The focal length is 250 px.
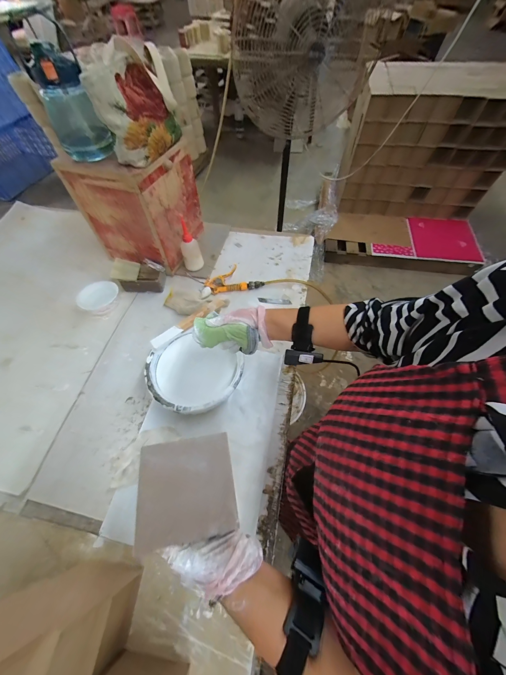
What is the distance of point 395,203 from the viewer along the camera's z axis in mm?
1730

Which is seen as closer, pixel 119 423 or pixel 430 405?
pixel 430 405

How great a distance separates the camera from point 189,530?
10.51 inches

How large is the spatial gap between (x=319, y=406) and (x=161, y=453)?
3.583 ft

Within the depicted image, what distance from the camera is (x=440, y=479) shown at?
0.178 m

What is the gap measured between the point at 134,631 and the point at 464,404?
620mm

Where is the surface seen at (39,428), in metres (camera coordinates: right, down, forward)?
(-0.495, 0.212, 0.573)

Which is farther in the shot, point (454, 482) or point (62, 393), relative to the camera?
point (62, 393)

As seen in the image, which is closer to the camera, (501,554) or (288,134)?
(501,554)

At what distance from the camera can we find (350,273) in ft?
5.588

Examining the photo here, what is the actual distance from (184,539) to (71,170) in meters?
0.819

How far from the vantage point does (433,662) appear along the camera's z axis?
15.3cm

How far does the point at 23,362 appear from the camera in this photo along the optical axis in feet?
2.144

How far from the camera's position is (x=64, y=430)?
579 mm

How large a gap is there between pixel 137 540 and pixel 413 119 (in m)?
2.051

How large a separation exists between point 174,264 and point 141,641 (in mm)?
845

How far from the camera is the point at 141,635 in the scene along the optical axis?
416 mm

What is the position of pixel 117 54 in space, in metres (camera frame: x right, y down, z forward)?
(-0.260, -0.543, 0.474)

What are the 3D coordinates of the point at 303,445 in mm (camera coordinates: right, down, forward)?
(92, 197, 452)

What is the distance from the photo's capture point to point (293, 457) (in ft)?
1.486

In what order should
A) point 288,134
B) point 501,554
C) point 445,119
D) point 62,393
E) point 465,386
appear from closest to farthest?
point 501,554 → point 465,386 → point 62,393 → point 288,134 → point 445,119

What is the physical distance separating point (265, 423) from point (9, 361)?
698 mm

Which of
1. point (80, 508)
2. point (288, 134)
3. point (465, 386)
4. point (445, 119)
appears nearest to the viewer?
point (465, 386)
